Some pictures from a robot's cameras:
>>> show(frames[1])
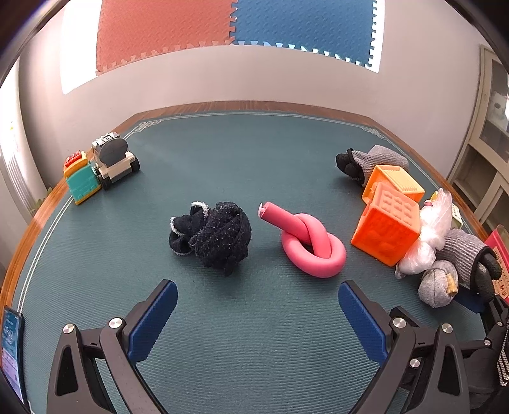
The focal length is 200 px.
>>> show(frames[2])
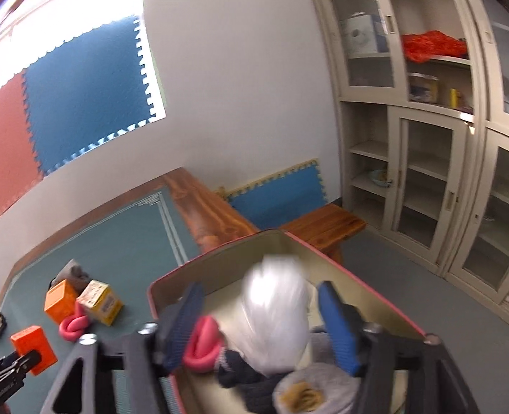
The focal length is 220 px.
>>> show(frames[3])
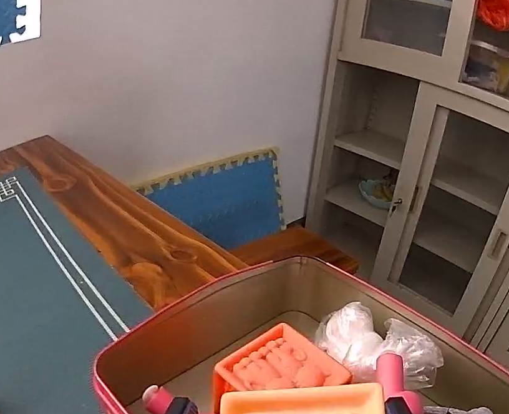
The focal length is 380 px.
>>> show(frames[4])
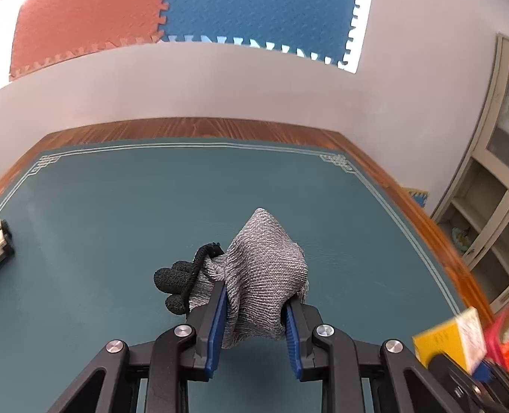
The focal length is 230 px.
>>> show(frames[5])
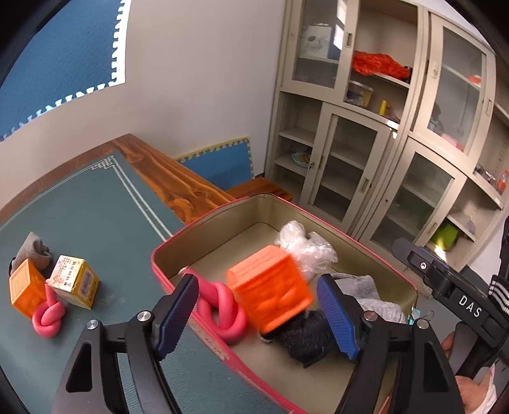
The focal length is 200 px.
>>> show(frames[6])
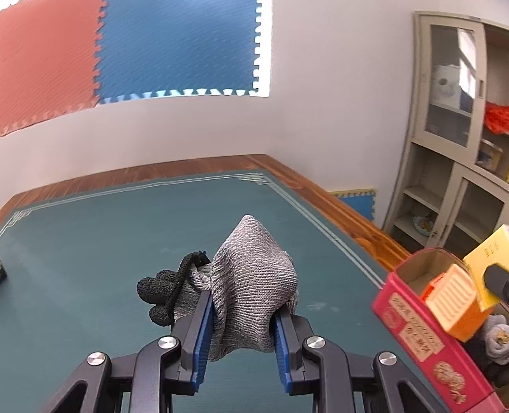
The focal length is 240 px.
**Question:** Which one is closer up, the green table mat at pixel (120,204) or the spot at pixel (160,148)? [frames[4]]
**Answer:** The green table mat at pixel (120,204).

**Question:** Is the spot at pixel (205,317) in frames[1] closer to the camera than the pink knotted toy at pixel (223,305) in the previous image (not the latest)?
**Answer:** Yes.

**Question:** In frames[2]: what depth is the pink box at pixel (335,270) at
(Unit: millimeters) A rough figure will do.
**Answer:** About 196 mm.

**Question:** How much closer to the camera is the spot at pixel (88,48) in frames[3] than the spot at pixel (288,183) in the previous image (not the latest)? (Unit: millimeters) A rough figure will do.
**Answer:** 906 mm.

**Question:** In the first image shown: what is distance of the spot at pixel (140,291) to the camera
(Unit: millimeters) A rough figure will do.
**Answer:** About 134 mm.

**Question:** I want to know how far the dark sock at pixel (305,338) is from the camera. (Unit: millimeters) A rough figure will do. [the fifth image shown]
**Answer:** About 137 mm.

